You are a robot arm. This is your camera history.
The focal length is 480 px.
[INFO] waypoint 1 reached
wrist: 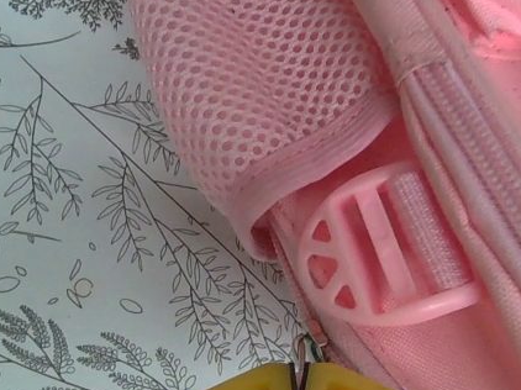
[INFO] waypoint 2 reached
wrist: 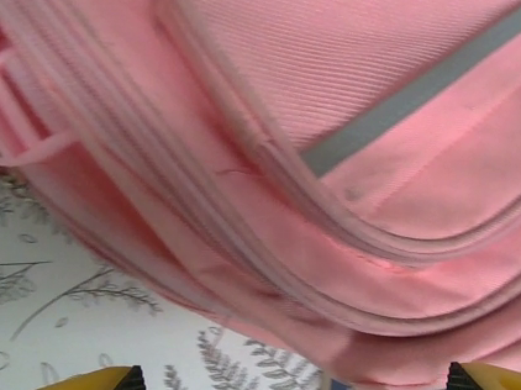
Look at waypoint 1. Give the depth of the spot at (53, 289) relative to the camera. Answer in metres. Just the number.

0.160

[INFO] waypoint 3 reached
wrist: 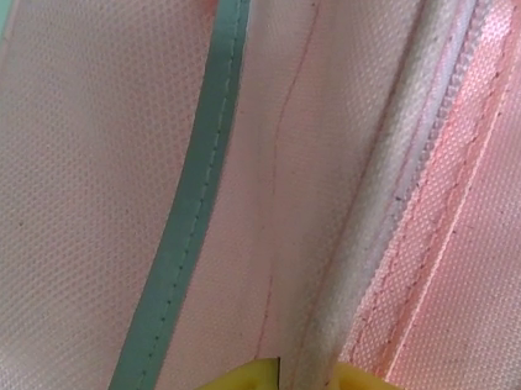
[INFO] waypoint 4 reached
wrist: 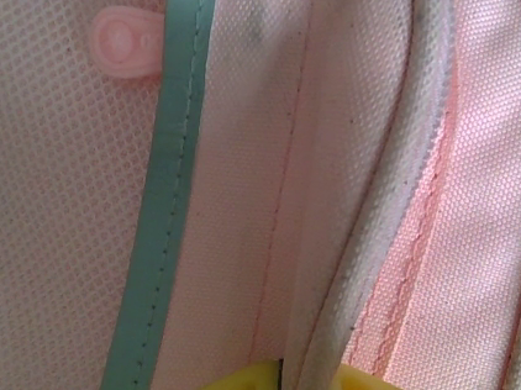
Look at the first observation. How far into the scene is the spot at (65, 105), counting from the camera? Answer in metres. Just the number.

0.177

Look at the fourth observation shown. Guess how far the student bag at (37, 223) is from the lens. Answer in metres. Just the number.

0.102

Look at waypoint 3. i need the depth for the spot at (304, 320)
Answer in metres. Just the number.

0.075

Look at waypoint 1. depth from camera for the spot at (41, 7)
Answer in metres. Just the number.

0.185

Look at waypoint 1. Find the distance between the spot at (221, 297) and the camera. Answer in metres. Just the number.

0.172

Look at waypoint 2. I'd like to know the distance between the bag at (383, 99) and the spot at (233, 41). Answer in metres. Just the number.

0.055

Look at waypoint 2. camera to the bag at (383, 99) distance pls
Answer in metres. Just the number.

0.167

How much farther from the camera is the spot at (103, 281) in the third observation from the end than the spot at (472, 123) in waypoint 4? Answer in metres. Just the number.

0.097

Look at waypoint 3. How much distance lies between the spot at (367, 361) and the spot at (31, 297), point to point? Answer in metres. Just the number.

0.084

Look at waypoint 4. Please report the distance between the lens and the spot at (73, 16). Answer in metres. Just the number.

0.095

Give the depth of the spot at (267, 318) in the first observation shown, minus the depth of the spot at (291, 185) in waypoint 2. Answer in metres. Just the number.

0.026

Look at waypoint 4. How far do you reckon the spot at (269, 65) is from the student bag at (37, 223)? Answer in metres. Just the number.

0.058

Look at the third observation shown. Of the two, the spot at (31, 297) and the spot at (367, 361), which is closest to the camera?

spot at (367, 361)

